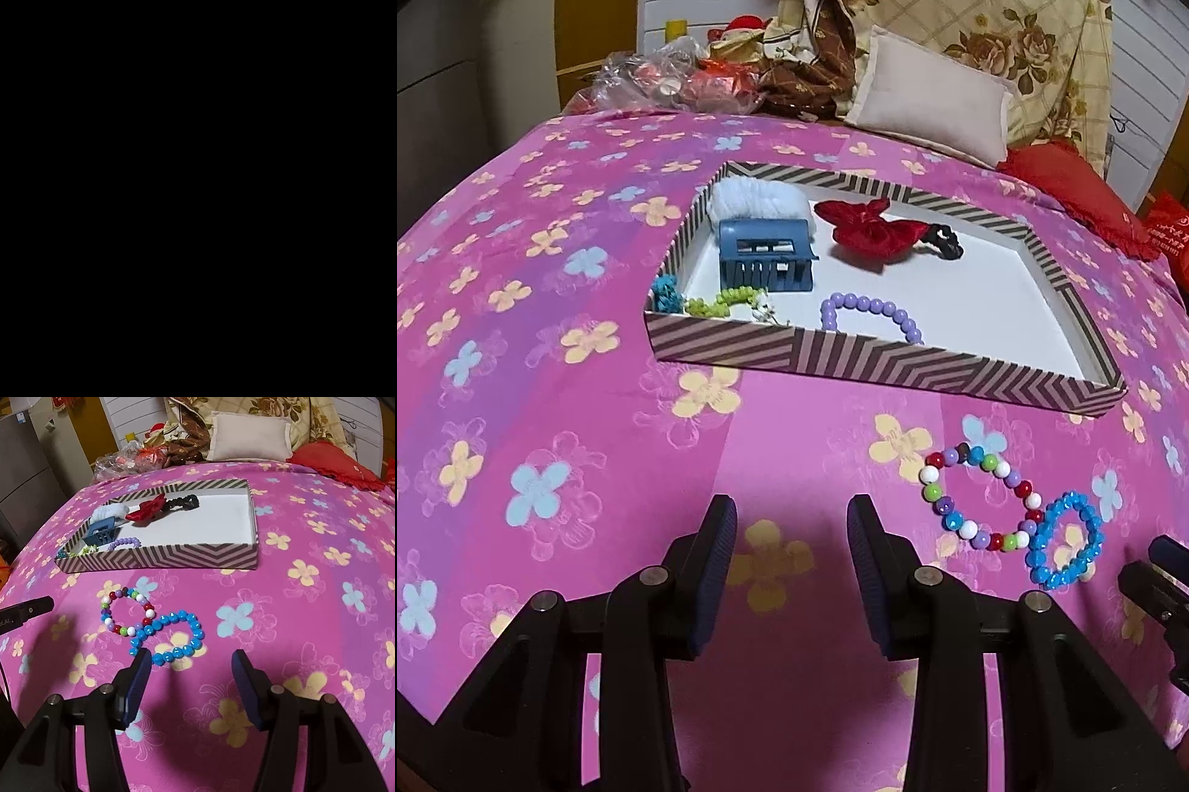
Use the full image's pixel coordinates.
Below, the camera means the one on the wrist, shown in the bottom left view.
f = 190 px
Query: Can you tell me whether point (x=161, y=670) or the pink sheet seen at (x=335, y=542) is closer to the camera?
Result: point (x=161, y=670)
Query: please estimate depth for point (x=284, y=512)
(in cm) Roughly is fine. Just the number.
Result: 28
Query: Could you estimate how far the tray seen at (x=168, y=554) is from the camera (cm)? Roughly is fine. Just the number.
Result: 21
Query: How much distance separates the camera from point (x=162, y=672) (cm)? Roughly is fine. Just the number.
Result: 15
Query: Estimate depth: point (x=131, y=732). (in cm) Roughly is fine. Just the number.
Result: 12
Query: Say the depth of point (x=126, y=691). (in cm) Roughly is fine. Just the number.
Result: 7
